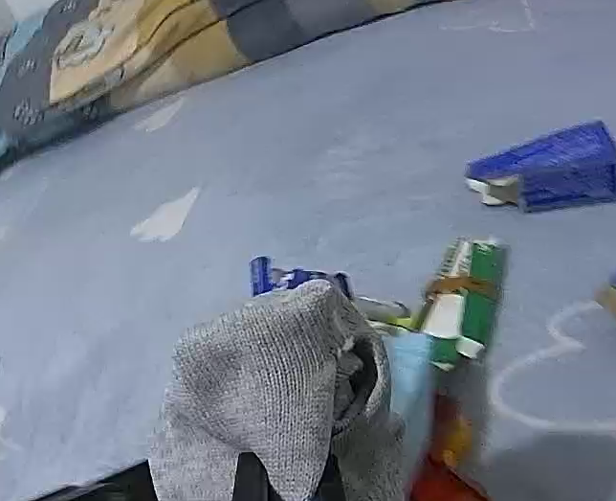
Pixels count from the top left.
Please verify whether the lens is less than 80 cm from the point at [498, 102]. Yes
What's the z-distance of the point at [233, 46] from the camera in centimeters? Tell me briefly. Around 83.6 cm.
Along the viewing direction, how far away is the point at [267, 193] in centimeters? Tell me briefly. That's 52.6 cm.
